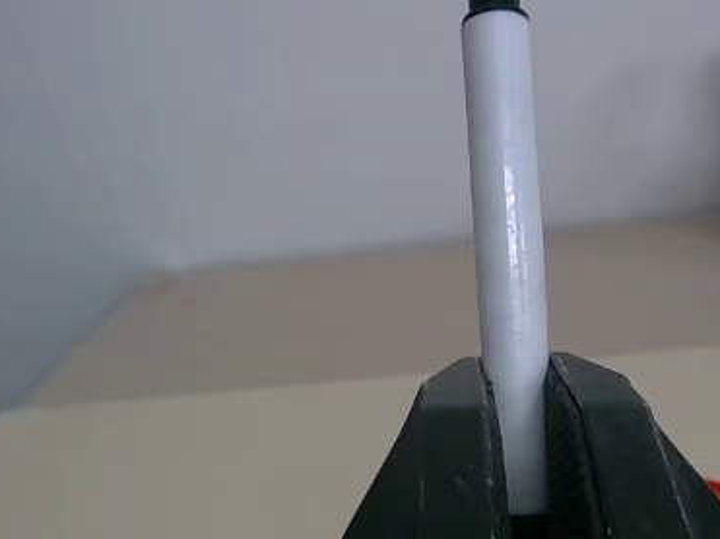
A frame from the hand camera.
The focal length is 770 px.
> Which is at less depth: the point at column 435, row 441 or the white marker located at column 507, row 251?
the point at column 435, row 441
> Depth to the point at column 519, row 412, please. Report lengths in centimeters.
about 8.6 cm
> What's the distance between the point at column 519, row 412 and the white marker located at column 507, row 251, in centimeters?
about 2.0 cm
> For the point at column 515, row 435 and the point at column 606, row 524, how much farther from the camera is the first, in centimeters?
about 2.5 cm
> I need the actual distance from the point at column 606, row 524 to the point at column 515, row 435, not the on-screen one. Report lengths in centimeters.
about 2.6 cm
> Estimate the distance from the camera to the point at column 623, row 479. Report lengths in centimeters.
about 6.4 cm
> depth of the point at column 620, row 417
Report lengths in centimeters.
about 7.2 cm
